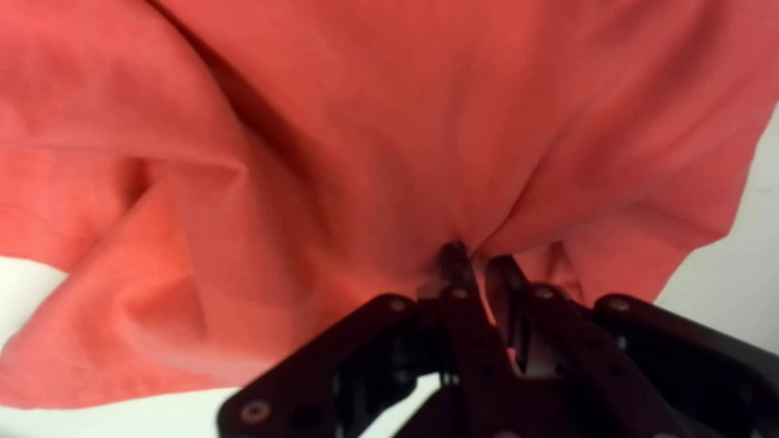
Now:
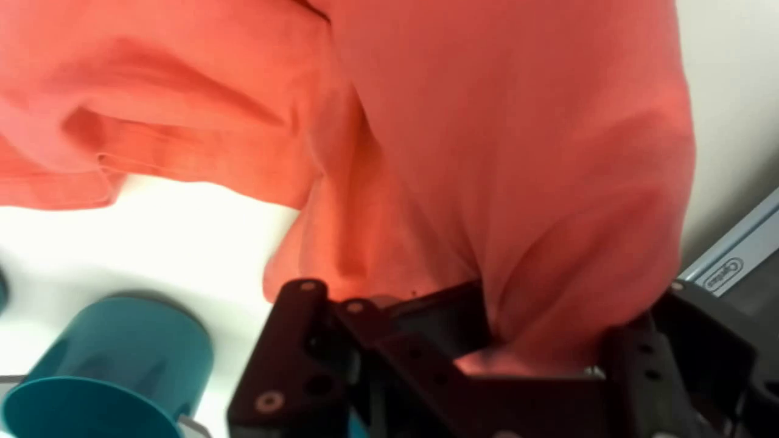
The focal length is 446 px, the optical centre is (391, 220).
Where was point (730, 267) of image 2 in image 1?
out of view
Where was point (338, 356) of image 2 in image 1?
on the gripper
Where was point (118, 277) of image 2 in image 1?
out of view
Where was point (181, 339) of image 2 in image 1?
out of view
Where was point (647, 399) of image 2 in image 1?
on the gripper
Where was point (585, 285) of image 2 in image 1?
moved
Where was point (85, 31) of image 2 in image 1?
out of view
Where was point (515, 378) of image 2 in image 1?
on the gripper
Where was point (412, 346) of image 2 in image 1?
on the gripper
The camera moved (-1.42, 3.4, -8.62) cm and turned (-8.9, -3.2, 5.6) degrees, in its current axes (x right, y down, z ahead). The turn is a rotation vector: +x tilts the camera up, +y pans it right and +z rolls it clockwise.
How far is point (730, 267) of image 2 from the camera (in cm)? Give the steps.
Match in image 1: out of view, so can't triangulate
Estimated depth ≈ 25.1 cm
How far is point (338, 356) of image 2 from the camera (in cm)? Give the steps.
Match in image 1: it moves with the camera, so can't triangulate
Estimated depth ≈ 10.4 cm
